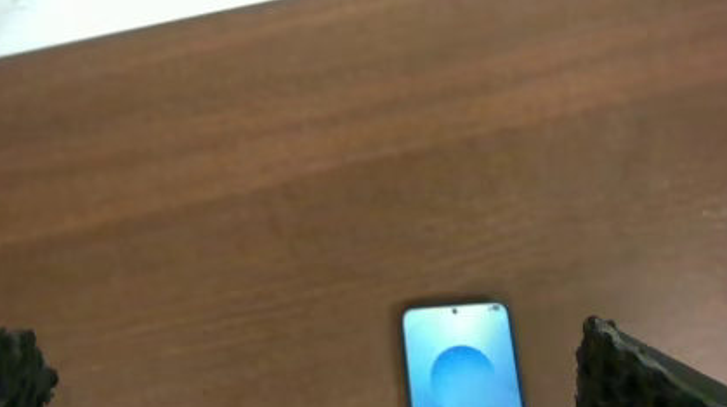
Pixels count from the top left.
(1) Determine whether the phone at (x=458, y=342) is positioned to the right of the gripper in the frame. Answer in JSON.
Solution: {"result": true}
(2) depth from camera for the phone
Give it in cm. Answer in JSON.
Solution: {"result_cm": 38.0}
